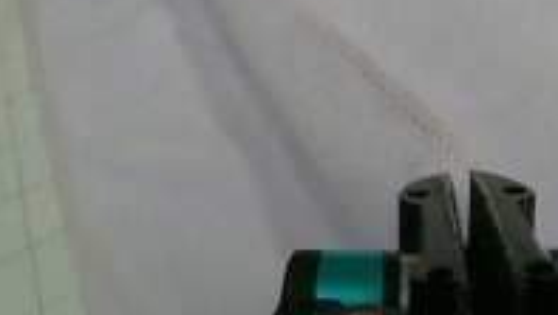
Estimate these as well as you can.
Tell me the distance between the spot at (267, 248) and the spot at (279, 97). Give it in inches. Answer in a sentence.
That's roughly 1.8 inches.
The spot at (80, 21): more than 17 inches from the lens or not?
Nope.
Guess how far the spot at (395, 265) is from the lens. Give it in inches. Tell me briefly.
About 3.3 inches.
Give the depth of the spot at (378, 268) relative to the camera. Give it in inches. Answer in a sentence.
I'd estimate 3.3 inches.
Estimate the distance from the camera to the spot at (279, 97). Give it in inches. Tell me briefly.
Close to 7.0 inches.
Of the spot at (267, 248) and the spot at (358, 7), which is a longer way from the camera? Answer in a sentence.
The spot at (358, 7), it's more distant.
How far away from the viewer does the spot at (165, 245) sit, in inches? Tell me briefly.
About 6.4 inches from the camera.
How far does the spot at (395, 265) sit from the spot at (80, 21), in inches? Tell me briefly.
Just about 6.7 inches.
